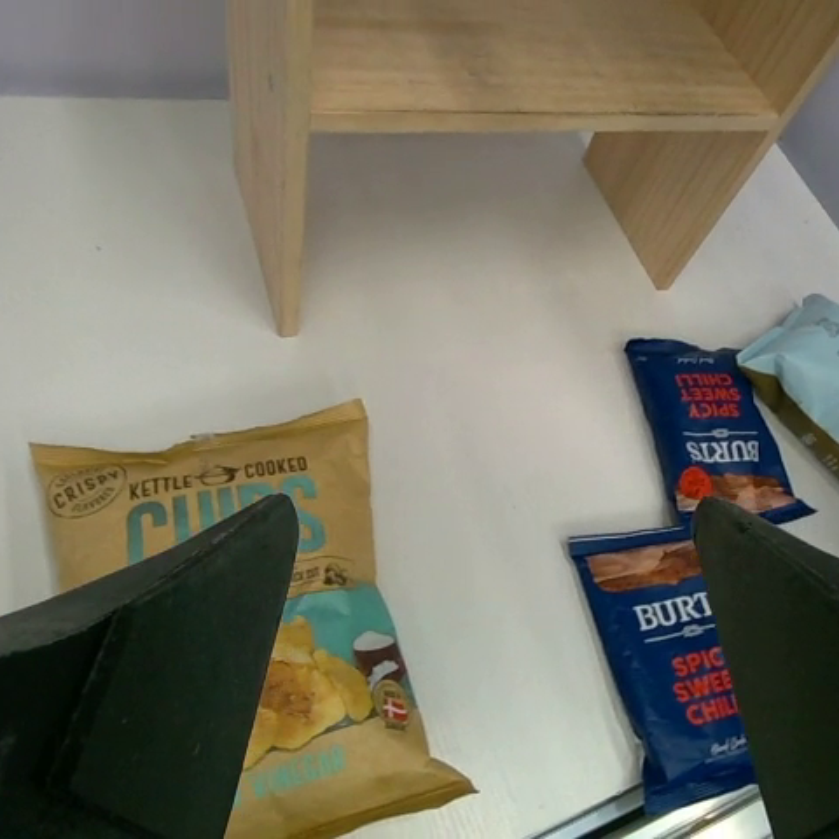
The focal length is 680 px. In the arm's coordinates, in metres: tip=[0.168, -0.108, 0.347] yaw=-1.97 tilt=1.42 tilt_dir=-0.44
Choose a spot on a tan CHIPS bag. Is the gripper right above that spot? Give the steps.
Tan CHIPS bag: at (338, 761)
Going straight down, the gripper lands at: (368, 710)
Gap right in the image ≈ -0.012 m
Gap up in the image ≈ -0.027 m
Image right, in the arm's axes = (cos(yaw), sin(yaw)) = (cos(-1.97), sin(-1.97)) = (-0.389, -0.921)
Image up, in the arm's axes = (-sin(yaw), cos(yaw)) = (0.921, -0.389)
Move = gap right × image right + gap up × image up = -0.012 × (-0.389, -0.921) + (-0.027) × (0.921, -0.389) = (-0.020, 0.022) m
Goal = tip + move = (0.168, -0.108) + (-0.020, 0.022) = (0.148, -0.086) m
Length of the move = √((-0.020)² + 0.022²) = 0.030 m
Lined up (within 0.02 m)? 0.030 ≥ 0.02, so no
